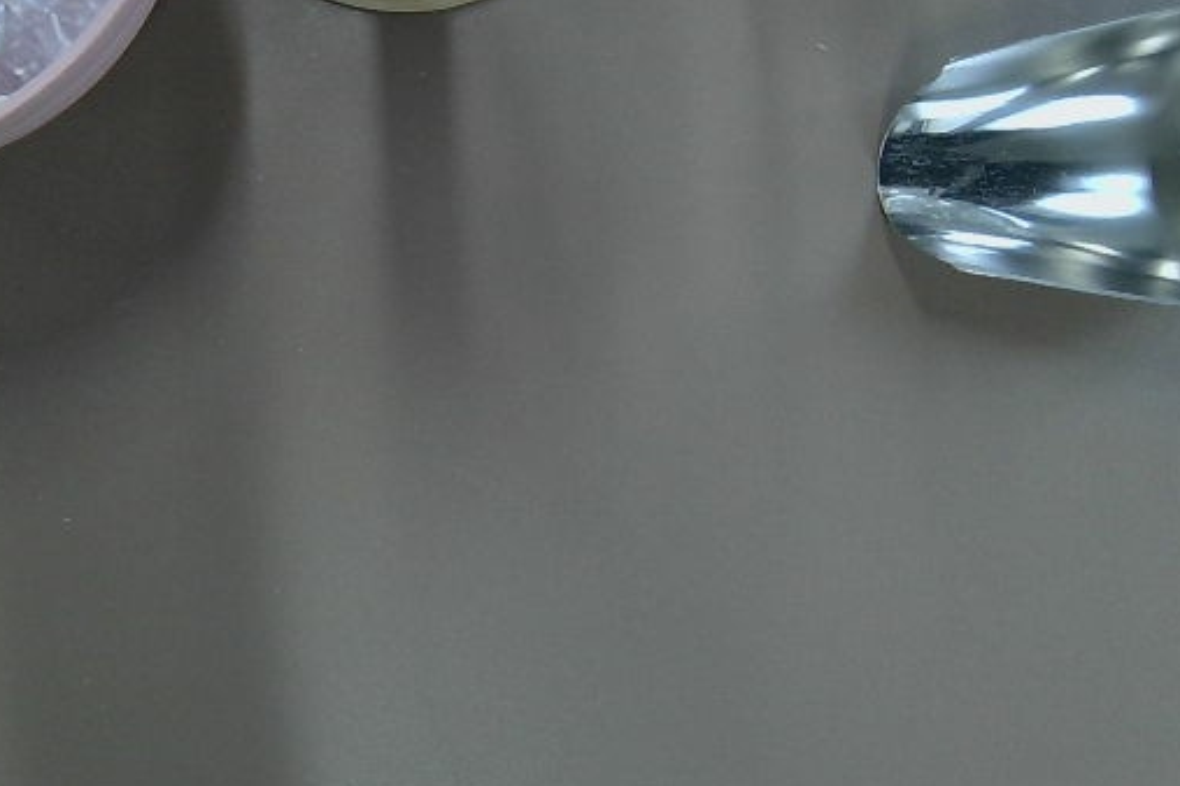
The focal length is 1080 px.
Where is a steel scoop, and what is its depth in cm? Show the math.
Location: (1039, 163)
Endpoints: (1036, 38), (1036, 282)
Span in the image = 282 − 38 = 244 px
Real span ≈ 8.2 cm
Distance = focal length × real span / span in the image = 1080 × 8.2 / 244 = 36.3 cm
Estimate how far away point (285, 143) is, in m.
0.361
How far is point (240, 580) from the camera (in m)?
0.354
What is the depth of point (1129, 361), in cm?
37.2
